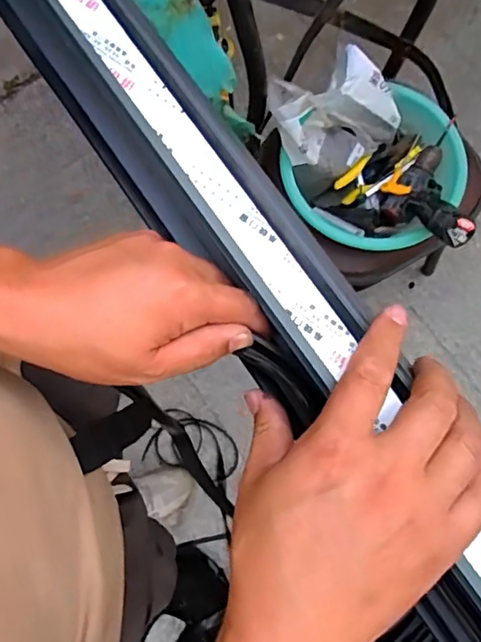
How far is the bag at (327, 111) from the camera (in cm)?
98.2
